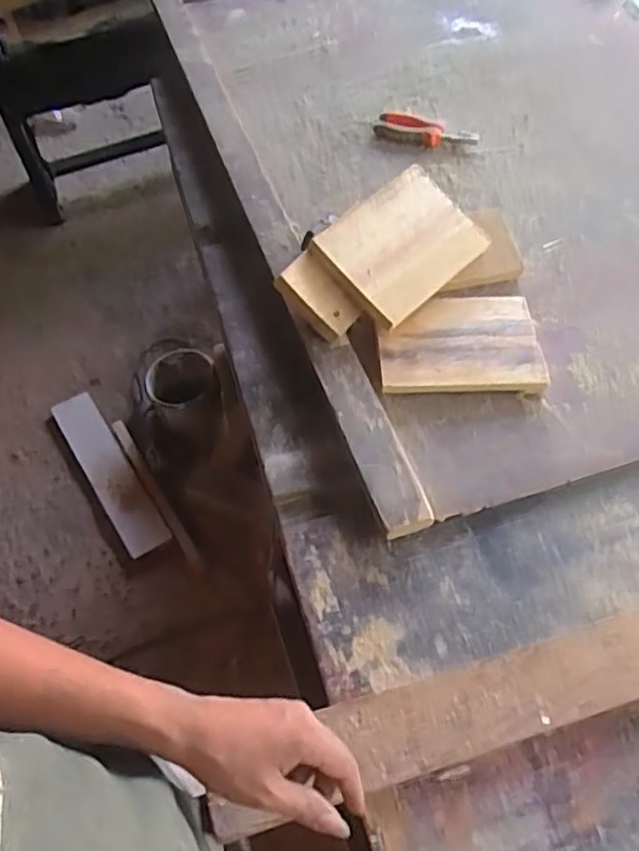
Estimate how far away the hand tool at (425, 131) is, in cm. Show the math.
Edges: (372, 123), (478, 142)
Actual span parallel to the image plane ≈ 16.6 cm
Span in pixels = √((478 − 372)² + (142 − 123)²) = 108 px
Focal length ≈ 680 px
Depth = focal length × actual span ÷ span in pixels = 680 × 16.6 ÷ 108 = 104.5 cm
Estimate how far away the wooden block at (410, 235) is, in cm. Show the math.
Edges: (346, 291), (453, 201)
Actual span parallel to the image plane ≈ 16.6 cm
Span in pixels = √((453 − 346)² + (291 − 201)²) = 140 px
Depth = focal length × actual span ÷ span in pixels = 680 × 16.6 ÷ 140 = 80.6 cm
